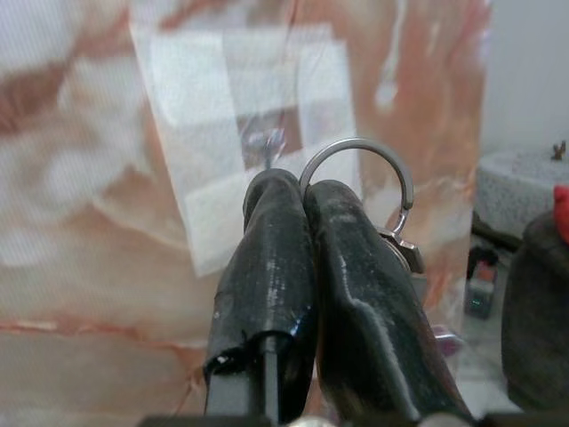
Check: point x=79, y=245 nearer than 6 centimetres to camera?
nope
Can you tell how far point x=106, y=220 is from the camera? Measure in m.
0.139 metres
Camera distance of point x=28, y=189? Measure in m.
0.124 metres
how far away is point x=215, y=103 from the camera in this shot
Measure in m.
0.147 metres
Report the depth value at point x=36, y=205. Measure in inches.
5.0 inches
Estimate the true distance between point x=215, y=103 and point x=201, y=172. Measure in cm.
2.9 centimetres
